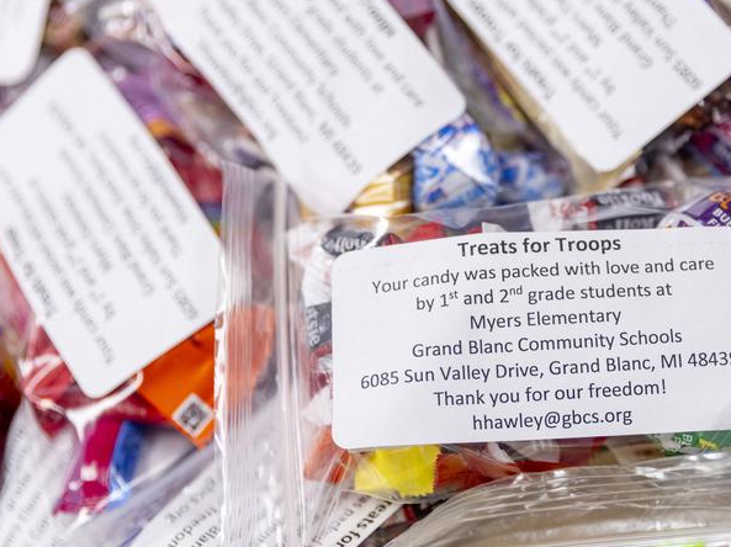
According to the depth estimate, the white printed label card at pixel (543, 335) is 0.324 m from the camera.
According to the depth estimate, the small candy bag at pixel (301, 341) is 0.348 m from the camera.
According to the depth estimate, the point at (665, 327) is 0.325 m from the camera.
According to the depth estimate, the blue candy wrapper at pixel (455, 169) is 0.378 m from the camera.
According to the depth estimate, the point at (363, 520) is 0.344 m from the camera.
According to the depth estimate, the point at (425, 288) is 0.326 m from the camera.
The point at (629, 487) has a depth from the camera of 0.337 m.
